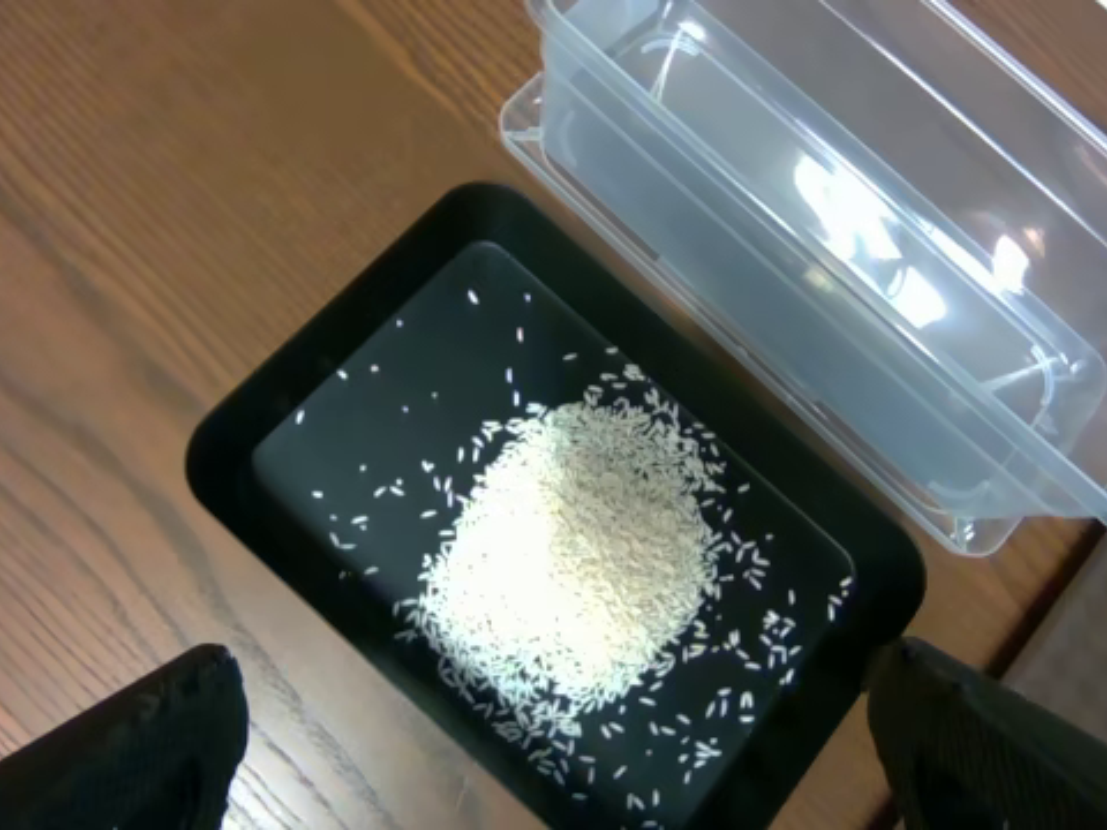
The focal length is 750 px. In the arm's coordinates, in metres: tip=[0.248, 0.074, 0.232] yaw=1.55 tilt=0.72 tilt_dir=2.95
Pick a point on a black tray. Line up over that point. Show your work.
Black tray: pixel (270, 439)
Spot straight below the gripper: (467, 627)
Gap right in the picture ≈ -0.090 m
Gap up in the picture ≈ 0.080 m
Picture right, in the arm's axes = (cos(yaw), sin(yaw)) = (cos(1.55), sin(1.55)) = (0.021, 1.000)
Picture up, in the arm's axes = (-sin(yaw), cos(yaw)) = (-1.000, 0.021)
Move = gap right × picture right + gap up × picture up = -0.090 × (0.021, 1.000) + 0.080 × (-1.000, 0.021) = (-0.082, -0.088) m
New position = tip + move = (0.248, 0.074) + (-0.082, -0.088) = (0.166, -0.014) m
Length of the move = √((-0.082)² + (-0.088)²) = 0.120 m
Lined up to begin with (within 0.02 m)? 0.120 ≥ 0.02, so no
